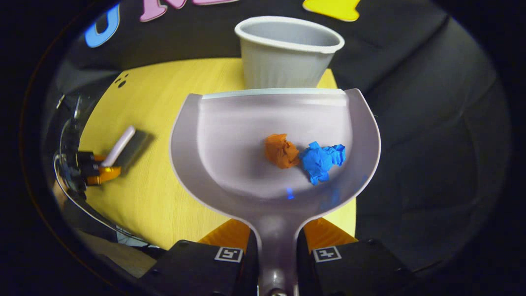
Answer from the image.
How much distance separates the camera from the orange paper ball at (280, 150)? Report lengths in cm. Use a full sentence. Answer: The range from the camera to the orange paper ball at (280, 150) is 15.7 cm.
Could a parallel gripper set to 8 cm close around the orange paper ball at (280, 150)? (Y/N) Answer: Y
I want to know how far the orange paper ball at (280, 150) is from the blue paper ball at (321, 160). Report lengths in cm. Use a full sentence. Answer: The estimated distance from the blue paper ball at (321, 160) to the orange paper ball at (280, 150) is 4.2 cm.
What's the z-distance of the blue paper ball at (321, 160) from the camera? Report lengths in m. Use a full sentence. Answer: The blue paper ball at (321, 160) sits 0.145 m from the camera.
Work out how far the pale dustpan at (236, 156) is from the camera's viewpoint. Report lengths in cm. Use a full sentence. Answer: From where the picture was taken, the pale dustpan at (236, 156) is about 16.0 cm away.
